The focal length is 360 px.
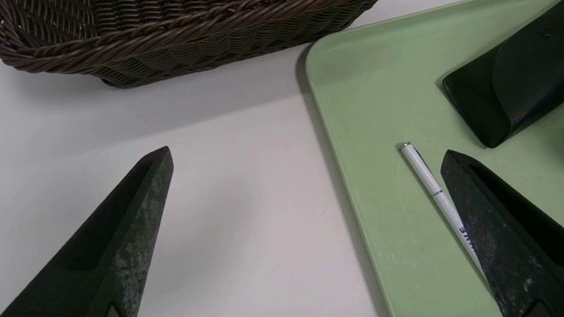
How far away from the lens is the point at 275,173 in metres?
0.30

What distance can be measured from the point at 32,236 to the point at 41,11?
17.5 centimetres

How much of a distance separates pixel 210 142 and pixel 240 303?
13.2 centimetres

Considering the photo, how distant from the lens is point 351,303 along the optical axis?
26.6 cm

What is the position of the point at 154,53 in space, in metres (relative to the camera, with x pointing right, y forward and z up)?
(-0.090, 0.258, 0.074)

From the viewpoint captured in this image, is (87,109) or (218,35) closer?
(218,35)

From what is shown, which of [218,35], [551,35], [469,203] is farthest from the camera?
[551,35]

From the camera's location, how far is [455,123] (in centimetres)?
31.1

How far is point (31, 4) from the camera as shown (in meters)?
0.26

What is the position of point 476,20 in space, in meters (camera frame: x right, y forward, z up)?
(0.183, 0.345, 0.130)

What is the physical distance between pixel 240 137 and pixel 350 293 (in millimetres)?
152

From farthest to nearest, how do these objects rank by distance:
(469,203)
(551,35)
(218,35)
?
(551,35)
(218,35)
(469,203)

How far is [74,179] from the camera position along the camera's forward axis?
30.0 centimetres

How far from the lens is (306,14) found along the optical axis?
0.835ft

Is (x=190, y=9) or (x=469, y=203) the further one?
(x=190, y=9)

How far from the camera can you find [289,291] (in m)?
0.27

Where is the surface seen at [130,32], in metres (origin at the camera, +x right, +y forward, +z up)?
(-0.094, 0.227, 0.078)

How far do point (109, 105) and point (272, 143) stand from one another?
0.15 meters

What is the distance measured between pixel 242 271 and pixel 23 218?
0.18 meters

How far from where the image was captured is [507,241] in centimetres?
8.8

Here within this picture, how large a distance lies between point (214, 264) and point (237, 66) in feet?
0.58

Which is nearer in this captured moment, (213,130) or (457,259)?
(457,259)

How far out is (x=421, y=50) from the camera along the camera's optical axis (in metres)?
0.34
